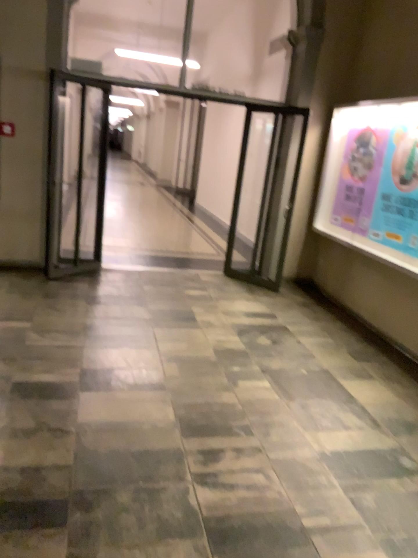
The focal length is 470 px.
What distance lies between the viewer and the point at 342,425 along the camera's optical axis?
9.80 feet

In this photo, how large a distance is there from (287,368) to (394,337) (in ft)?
4.35

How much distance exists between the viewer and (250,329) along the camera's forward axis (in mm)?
4422

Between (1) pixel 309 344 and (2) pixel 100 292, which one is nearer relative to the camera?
(1) pixel 309 344

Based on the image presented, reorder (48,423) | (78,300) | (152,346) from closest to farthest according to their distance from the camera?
(48,423), (152,346), (78,300)

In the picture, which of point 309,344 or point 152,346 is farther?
point 309,344

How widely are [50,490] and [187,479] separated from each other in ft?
2.12

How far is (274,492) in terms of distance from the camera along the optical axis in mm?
2309

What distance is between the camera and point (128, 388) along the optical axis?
3.10m

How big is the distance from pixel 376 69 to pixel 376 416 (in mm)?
3539

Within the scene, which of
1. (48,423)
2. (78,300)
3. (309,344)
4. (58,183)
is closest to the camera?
(48,423)

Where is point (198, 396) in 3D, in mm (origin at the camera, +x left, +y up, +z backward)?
(67, -824, -3115)

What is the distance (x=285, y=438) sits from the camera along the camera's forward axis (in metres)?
2.77

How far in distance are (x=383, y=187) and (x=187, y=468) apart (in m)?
3.45

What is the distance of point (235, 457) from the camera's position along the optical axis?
254 cm

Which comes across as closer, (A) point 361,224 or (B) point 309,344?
(B) point 309,344

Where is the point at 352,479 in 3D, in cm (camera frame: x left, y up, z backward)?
(-77, -109, -248)

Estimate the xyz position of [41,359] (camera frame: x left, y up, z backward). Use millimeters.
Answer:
(1185, -616, -3322)

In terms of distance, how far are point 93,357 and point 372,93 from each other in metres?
3.81

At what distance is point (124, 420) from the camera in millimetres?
2736

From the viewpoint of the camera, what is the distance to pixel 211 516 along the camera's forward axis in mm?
2109

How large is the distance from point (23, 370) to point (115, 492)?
1.31 m

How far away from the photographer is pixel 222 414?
116 inches
